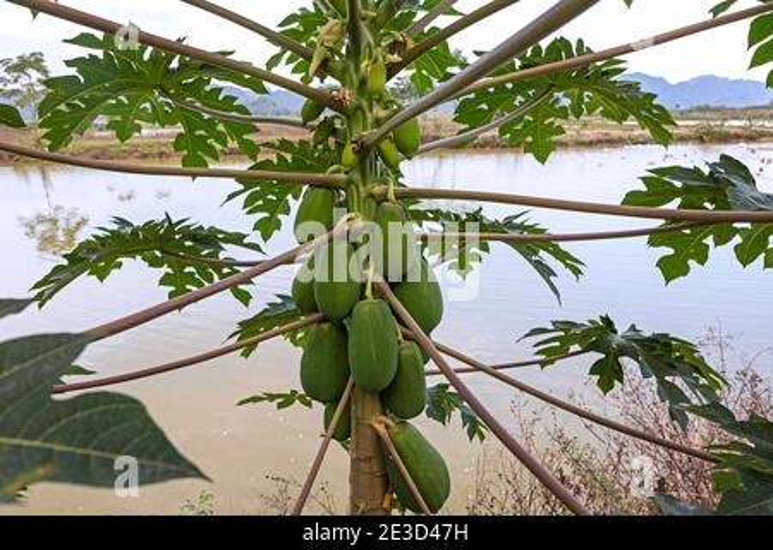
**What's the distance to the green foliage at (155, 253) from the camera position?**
Maybe 2419 millimetres.

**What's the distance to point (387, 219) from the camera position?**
Maybe 1852 millimetres.

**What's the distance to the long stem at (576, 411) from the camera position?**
Maybe 2023 millimetres.

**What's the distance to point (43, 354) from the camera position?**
Maybe 1219 millimetres.

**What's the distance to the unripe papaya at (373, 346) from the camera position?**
Maybe 1787 millimetres.

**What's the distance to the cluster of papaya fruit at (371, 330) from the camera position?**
Maybe 1787 millimetres.

